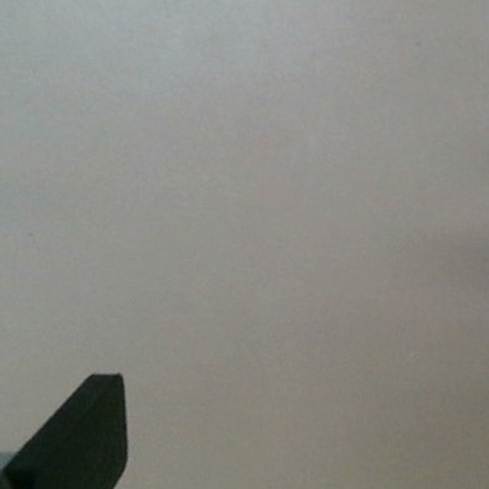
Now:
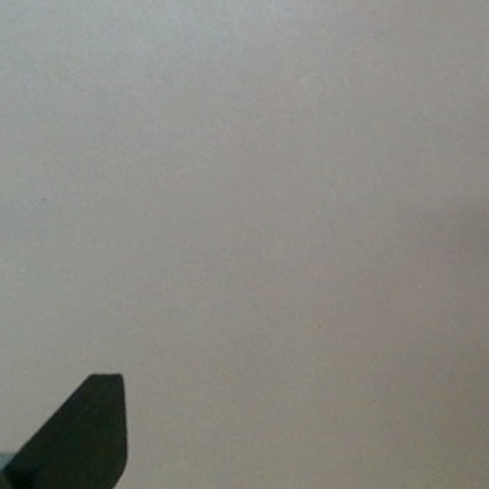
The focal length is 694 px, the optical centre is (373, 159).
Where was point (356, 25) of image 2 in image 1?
[366, 84]
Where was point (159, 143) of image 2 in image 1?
[155, 186]
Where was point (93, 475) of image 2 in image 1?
on the gripper
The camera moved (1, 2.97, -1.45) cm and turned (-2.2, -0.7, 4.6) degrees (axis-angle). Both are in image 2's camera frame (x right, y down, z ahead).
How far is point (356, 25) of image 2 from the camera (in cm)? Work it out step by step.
Same point in image 1: (366, 84)
Lens distortion: small
With the camera's turn undone = (366, 84) rotated by (2.2, 0.7, -4.6) degrees = (367, 57)
Disparity in y = 57 − 25 = 32 px
Pixels from centre = 57 − 159 = -102 px
Depth = (focal length × move down − pixels from centre × move ahead) ÷ disparity = (694 × 2.97 − (-102) × (-1.45)) ÷ 32 = (2061.18 − 147.9) ÷ 32 = 1913.28 ÷ 32 = 59.8 cm
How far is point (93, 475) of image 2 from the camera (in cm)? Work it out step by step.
Same point in image 1: it moves with the camera, so can't triangulate
Estimated depth ≈ 13.6 cm
